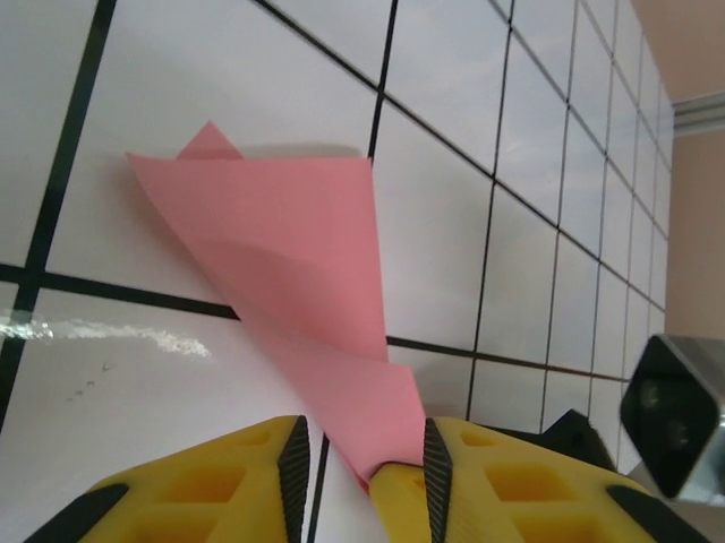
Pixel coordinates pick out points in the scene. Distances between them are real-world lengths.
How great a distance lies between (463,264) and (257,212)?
4.92 inches

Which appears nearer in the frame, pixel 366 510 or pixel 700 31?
pixel 366 510

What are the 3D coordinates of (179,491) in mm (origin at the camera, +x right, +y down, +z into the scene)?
(-27, 33, 67)

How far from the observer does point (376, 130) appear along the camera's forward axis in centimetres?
18.4

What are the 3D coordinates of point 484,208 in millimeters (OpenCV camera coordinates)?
(69, -36, 248)

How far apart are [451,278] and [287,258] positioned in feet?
0.334

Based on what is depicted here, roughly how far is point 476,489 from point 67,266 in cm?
10.1

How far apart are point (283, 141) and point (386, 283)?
72 millimetres

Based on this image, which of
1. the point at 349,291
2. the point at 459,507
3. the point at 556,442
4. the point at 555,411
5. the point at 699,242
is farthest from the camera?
the point at 699,242

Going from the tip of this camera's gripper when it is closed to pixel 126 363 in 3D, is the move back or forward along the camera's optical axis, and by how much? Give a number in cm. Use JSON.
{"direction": "forward", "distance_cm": 2.1}

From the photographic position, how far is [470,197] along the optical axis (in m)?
0.237

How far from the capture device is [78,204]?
0.107 metres

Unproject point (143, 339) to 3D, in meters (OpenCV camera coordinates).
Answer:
(-0.057, 0.017, 0.118)

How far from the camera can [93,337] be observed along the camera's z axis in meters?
0.110

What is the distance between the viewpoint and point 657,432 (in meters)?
0.151

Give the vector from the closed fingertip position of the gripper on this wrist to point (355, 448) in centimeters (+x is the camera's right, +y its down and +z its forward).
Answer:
(-0.3, 3.2, 7.5)

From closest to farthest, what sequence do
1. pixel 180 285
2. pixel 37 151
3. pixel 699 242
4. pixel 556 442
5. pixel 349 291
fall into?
pixel 37 151, pixel 180 285, pixel 349 291, pixel 556 442, pixel 699 242

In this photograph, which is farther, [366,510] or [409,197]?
[409,197]

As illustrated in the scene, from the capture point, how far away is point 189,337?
0.417ft

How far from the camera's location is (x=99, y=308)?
0.110 meters

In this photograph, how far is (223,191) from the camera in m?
0.135

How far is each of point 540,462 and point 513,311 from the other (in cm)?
21.4

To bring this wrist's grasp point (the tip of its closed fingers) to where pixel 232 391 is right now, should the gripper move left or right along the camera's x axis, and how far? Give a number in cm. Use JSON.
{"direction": "left", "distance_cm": 4.1}

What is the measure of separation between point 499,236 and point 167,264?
0.193 m

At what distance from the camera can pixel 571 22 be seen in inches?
13.68

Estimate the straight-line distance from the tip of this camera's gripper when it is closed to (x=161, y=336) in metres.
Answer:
0.064

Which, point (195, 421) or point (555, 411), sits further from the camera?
point (555, 411)
